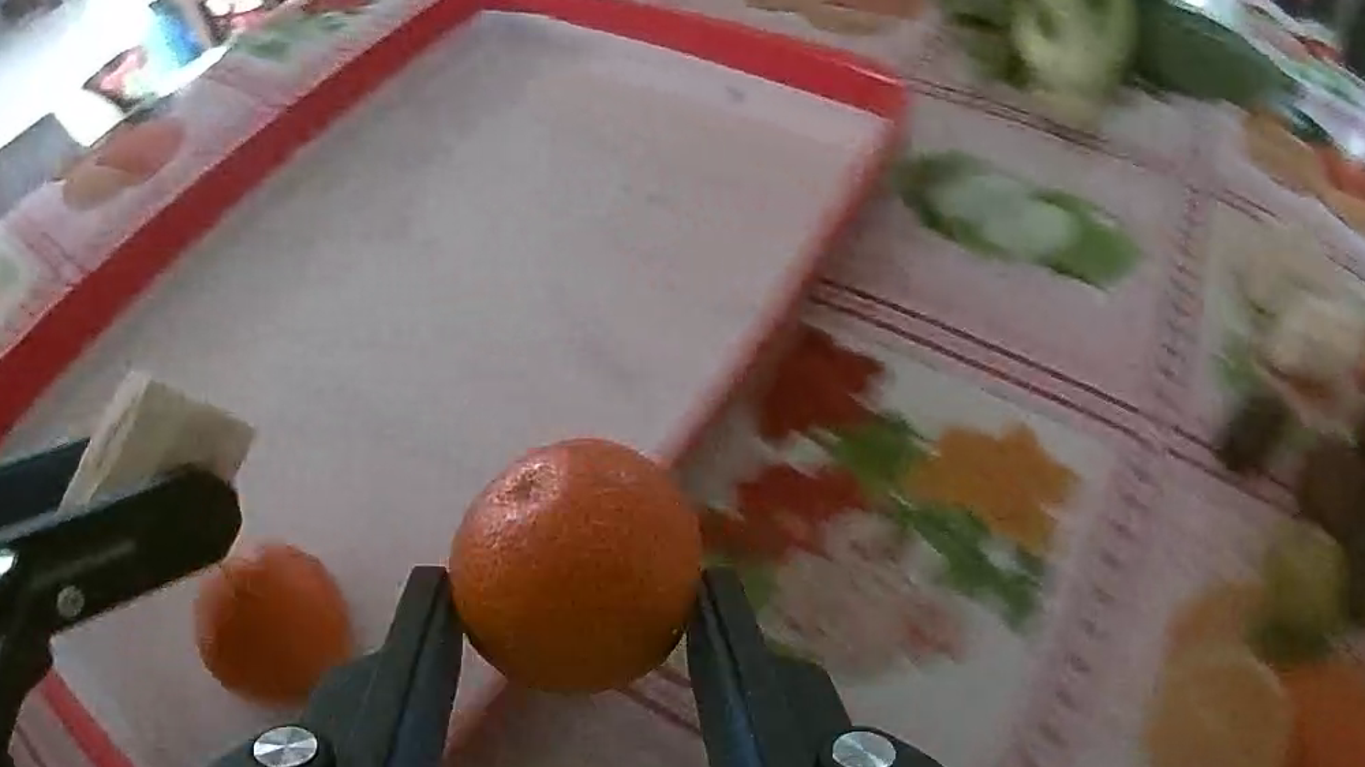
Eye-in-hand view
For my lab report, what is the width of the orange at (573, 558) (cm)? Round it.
About 3 centimeters.
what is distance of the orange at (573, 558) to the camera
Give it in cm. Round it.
About 10 centimeters.
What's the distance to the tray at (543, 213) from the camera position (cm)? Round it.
About 27 centimeters.
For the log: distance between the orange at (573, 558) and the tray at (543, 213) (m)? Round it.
About 0.18 meters.
